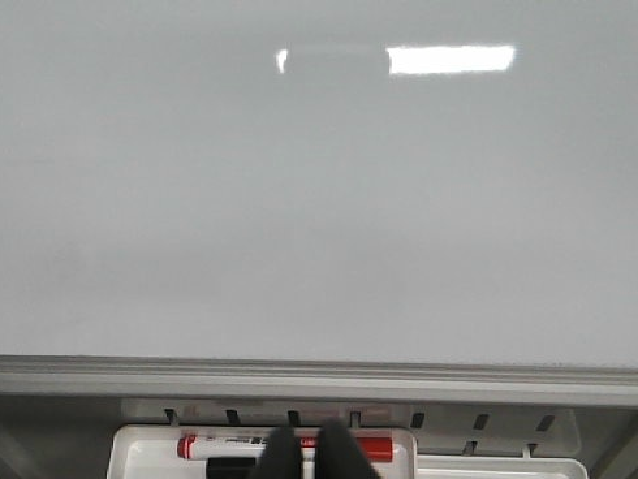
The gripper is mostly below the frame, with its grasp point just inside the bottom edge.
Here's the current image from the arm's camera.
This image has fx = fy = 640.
The Euclidean distance from the gripper fingertips to the marker at pixel (193, 448) is 32.8 cm.
